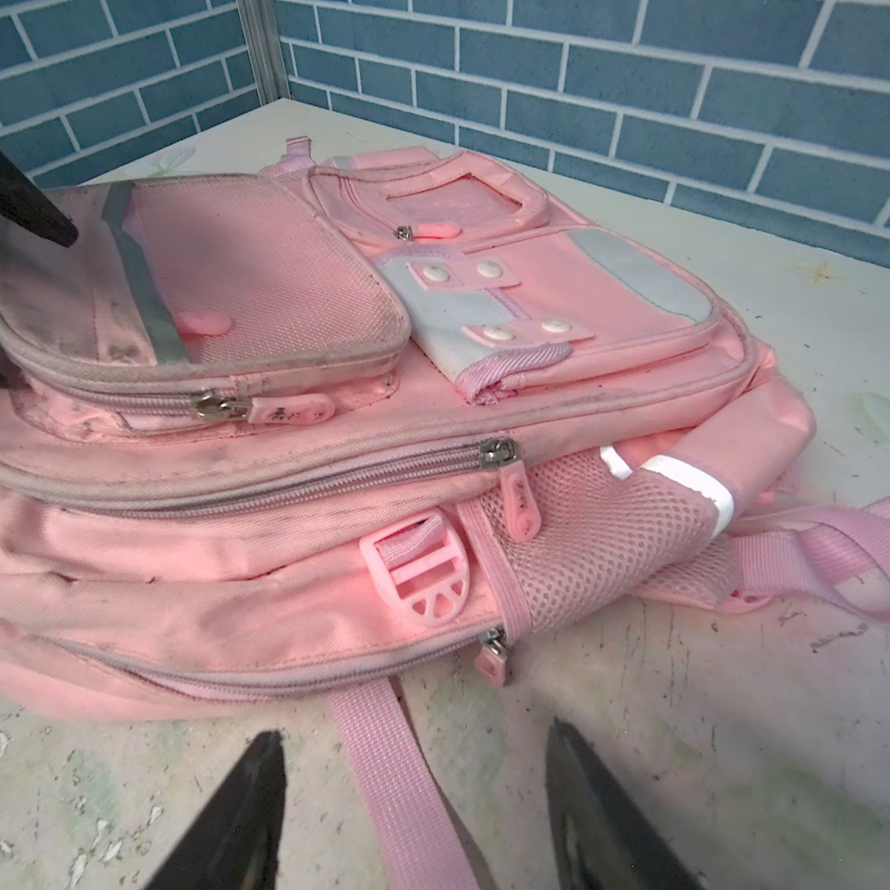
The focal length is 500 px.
In an upside-down mirrored copy of this picture, flipped only top to bottom, which half holds the part of the bag located at [294, 477]: right or left? -> left
Pulling the bag located at [294, 477] toward the side edge of the photo it's closest to: right or left? -> left
